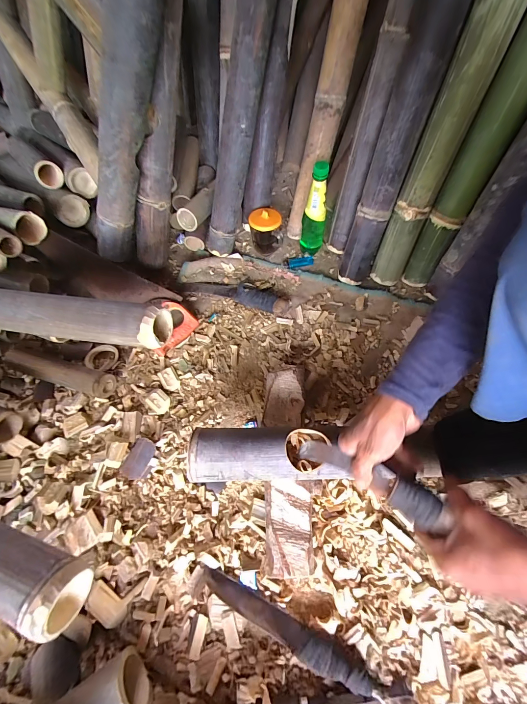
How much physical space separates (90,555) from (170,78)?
79.3 centimetres

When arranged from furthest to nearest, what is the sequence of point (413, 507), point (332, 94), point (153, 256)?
point (153, 256), point (332, 94), point (413, 507)

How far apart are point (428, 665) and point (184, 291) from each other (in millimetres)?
785

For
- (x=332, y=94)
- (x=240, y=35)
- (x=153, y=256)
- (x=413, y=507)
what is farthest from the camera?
(x=153, y=256)

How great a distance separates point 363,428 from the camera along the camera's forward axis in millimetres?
345

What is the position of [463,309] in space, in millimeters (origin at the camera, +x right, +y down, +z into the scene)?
(226, -49, 332)

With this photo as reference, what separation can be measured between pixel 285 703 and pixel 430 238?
2.601ft

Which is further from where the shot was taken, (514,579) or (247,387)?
(247,387)

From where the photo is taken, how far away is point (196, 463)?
427 millimetres

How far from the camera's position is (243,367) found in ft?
2.07

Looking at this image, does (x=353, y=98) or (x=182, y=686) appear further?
(x=353, y=98)

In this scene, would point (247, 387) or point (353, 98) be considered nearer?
point (247, 387)

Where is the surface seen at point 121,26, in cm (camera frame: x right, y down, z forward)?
(-19.3, -44.3, 39.8)

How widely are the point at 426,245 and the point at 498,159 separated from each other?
0.17 meters

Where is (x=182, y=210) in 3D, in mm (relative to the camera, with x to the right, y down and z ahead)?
(-189, -331, 687)

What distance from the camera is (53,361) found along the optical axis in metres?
0.61

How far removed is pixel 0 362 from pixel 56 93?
595 mm

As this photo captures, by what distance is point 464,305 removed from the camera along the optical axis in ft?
1.08

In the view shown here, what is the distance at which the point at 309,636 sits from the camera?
0.41m

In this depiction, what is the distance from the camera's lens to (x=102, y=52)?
423mm

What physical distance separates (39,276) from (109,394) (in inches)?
11.86

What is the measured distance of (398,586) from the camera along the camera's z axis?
437 millimetres

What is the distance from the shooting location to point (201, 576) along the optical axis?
461mm
